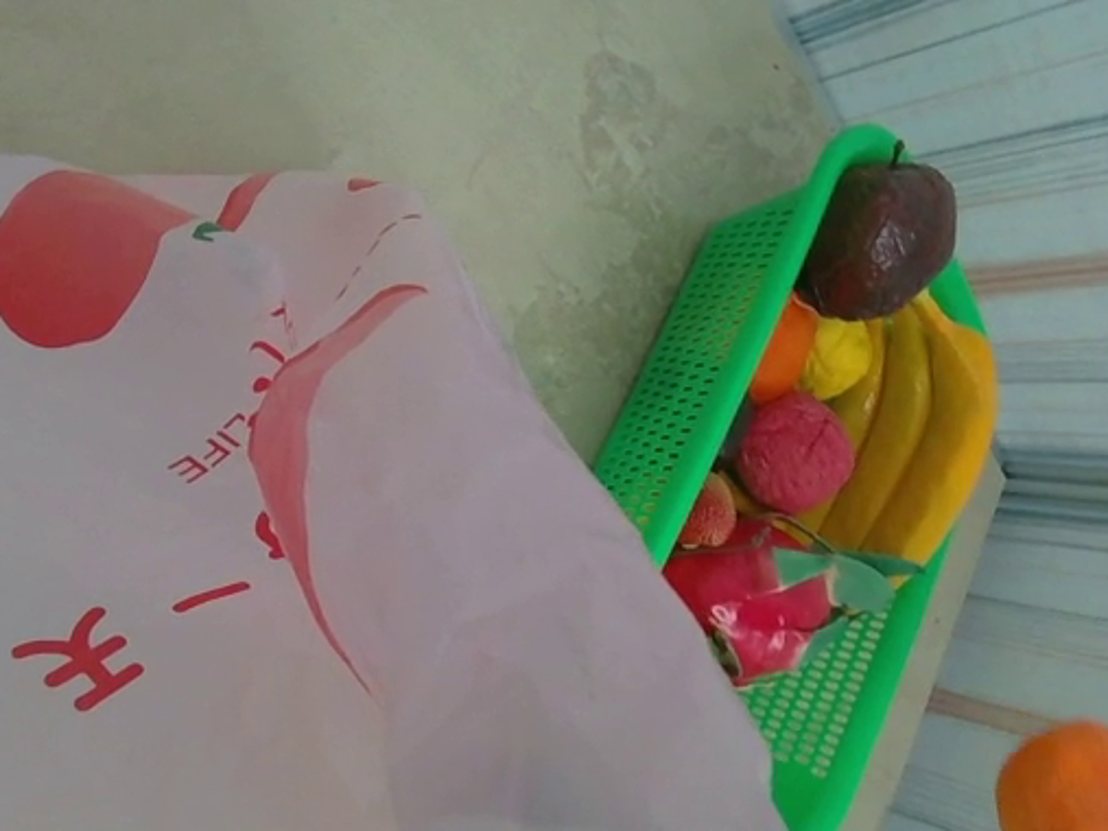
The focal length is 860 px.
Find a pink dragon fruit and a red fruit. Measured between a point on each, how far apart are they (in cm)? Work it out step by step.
Pink dragon fruit: pixel (772, 602), depth ≈ 43.4 cm
Red fruit: pixel (709, 525), depth ≈ 42.8 cm
Gap across the image ≈ 5.2 cm
Depth gap = 43.4 - 42.8 = 0.6 cm
Straight-line distance = √(gap across the image² + depth gap²) = √(5.2² + 0.6²) = 5.2 cm
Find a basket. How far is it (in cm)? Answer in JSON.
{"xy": [820, 716], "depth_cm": 53.6}
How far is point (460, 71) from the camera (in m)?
0.388
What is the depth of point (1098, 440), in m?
0.815
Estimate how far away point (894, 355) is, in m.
0.538
